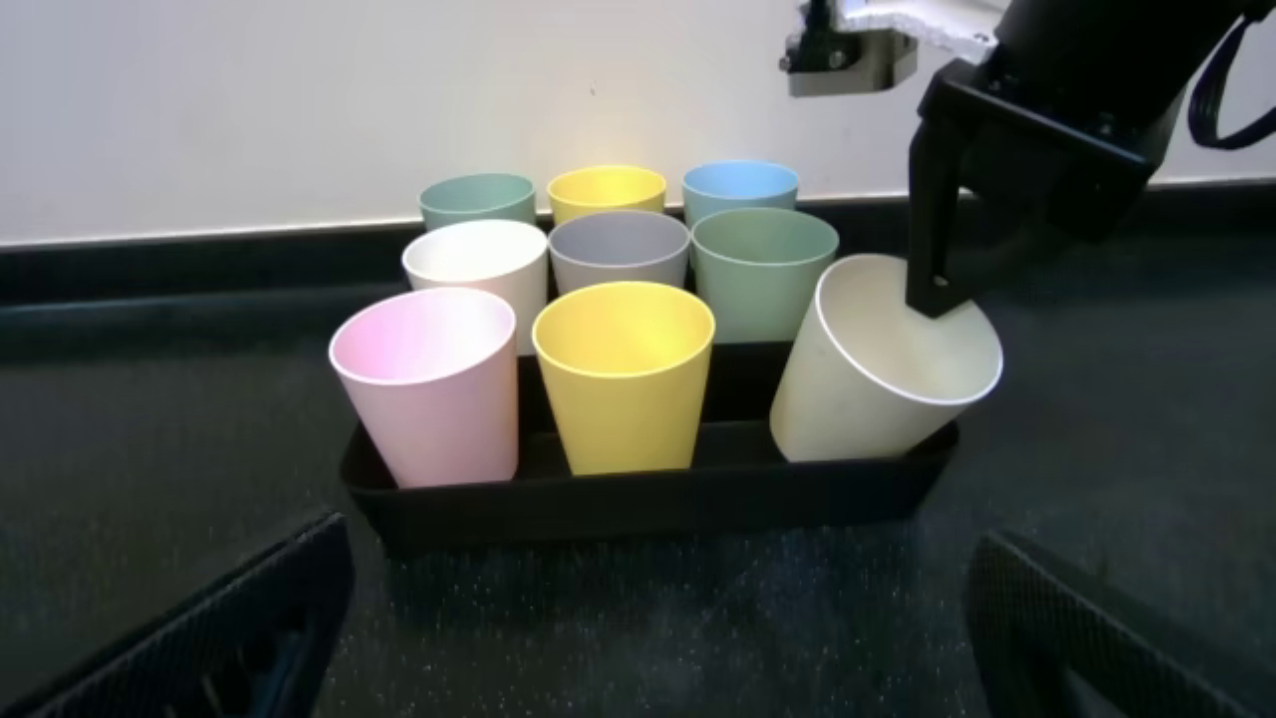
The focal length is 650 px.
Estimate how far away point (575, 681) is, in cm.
23.2
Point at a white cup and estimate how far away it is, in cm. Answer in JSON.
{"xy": [475, 260], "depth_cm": 36.1}
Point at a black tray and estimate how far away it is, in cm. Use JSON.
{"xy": [658, 497], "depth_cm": 27.0}
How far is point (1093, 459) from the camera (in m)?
0.319
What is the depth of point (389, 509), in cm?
26.4
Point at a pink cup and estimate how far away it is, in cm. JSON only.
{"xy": [425, 379], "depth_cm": 24.1}
